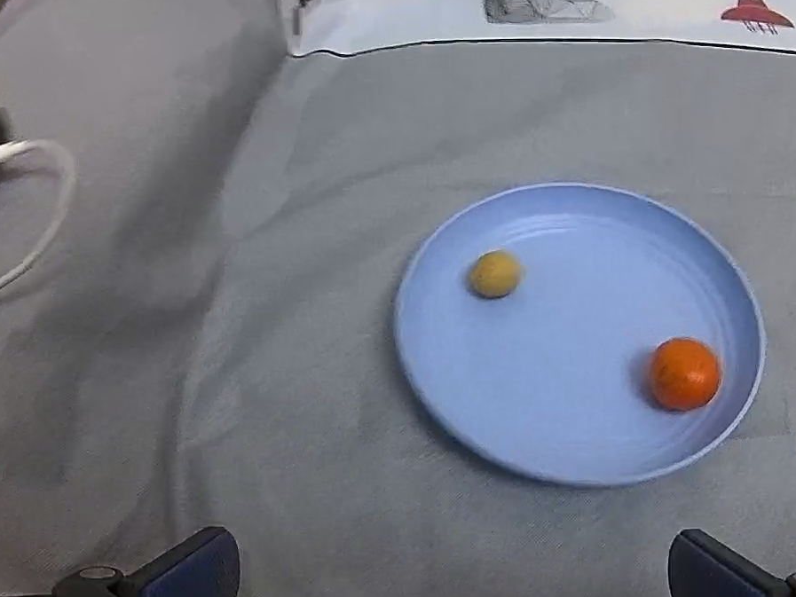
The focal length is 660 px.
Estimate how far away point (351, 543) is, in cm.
30.6
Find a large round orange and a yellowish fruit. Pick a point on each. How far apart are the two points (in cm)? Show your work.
Large round orange: at (687, 373), depth ≈ 31.5 cm
Yellowish fruit: at (494, 277), depth ≈ 36.7 cm
Gap in the image plane ≈ 10.8 cm
Depth gap = 36.7 - 31.5 = 5.2 cm
Distance = √(gap in the image plane² + depth gap²) = √(10.8² + 5.2²) = 12.0 cm
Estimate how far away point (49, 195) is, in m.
0.24
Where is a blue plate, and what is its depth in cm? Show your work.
Location: (533, 377)
Edges: (395, 307), (763, 362)
Size in the image = √((763 - 395)² + (362 - 307)²) = 372 px
True size ≈ 19.9 cm
Depth = focal length · true size / size in the image = 660 · 19.9 / 372 = 35.3 cm
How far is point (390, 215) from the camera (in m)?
0.41
